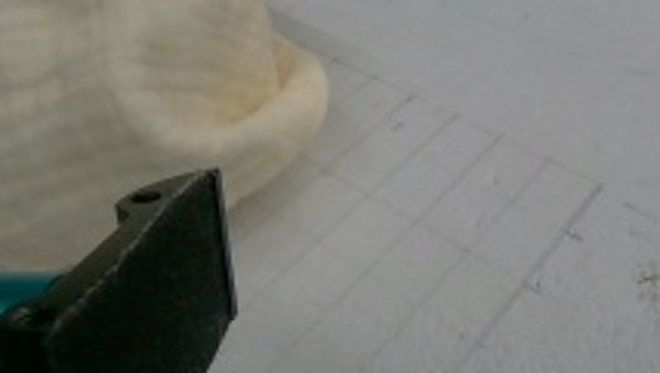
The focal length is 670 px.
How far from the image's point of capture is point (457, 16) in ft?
0.934

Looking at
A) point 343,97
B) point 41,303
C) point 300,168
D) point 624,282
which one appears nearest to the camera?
point 41,303

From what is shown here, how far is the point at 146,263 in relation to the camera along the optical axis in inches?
3.20

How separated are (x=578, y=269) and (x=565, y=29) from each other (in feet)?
0.412

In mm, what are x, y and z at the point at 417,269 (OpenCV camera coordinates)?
(26, 25, 197)

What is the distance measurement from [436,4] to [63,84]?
16.8 centimetres

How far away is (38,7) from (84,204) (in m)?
0.052

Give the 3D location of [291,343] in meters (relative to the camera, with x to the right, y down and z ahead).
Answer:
(-0.010, 0.043, 0.186)

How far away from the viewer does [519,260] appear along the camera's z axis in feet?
0.636

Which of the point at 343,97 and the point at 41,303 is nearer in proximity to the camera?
the point at 41,303

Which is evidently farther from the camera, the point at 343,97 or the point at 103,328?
the point at 343,97

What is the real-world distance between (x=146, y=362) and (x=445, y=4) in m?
0.247

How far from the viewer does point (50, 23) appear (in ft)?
0.610

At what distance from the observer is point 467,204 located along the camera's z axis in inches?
8.33

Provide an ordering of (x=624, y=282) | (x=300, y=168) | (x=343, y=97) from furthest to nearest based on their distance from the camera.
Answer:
(x=343, y=97) → (x=300, y=168) → (x=624, y=282)

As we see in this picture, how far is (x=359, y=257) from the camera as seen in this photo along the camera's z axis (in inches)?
7.99

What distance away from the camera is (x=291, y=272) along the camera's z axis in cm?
20.3

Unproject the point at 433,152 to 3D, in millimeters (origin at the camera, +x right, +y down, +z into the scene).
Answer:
(36, -12, 230)

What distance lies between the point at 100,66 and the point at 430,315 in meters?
0.109

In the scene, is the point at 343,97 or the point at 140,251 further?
the point at 343,97

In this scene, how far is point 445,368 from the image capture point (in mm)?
174

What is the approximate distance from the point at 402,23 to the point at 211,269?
211 mm

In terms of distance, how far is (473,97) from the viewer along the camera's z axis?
247 millimetres
